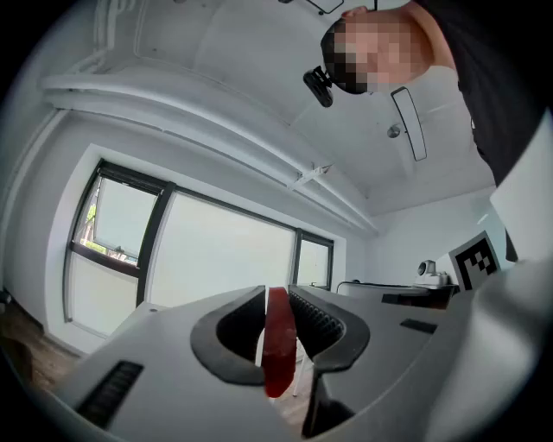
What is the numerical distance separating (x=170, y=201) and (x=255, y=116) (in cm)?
139.2

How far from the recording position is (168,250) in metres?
0.992

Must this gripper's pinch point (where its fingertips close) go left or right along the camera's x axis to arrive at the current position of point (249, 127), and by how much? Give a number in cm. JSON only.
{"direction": "left", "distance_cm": 19.0}

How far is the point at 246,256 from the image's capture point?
56.89 inches

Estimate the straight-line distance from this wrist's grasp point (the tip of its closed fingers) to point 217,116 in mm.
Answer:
935

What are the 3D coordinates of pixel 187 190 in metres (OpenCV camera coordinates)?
(-0.882, -0.312, 1.117)

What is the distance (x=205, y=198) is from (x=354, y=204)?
1702mm

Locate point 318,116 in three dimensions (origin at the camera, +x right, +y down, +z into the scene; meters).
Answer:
(0.571, -1.497, 1.499)

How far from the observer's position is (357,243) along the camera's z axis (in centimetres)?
241.7

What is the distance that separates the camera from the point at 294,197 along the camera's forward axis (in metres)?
1.532

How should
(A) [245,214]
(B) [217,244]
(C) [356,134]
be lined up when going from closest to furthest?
(B) [217,244] < (A) [245,214] < (C) [356,134]

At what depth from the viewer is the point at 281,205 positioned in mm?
1405

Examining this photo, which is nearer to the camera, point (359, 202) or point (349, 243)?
point (349, 243)

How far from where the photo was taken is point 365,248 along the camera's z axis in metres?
2.664

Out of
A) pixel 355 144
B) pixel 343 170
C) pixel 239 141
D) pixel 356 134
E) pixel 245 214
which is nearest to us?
pixel 239 141

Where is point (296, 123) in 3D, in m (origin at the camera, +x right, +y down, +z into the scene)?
(0.283, -1.474, 1.675)

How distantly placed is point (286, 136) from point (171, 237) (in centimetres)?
182.8

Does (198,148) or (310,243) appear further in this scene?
(310,243)

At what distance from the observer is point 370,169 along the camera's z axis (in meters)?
2.268

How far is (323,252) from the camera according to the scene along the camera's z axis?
7.203 ft

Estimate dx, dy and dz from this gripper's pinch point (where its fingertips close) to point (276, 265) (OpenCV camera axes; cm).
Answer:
(-2.0, 51.8, 155.2)

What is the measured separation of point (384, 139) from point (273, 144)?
2084mm

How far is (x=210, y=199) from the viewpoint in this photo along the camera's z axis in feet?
4.066

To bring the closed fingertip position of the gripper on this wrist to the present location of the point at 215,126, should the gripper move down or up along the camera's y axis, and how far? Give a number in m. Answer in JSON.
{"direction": "up", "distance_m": 0.729}

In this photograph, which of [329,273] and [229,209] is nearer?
[229,209]

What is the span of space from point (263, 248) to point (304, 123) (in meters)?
1.882

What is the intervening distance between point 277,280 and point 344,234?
1379 mm
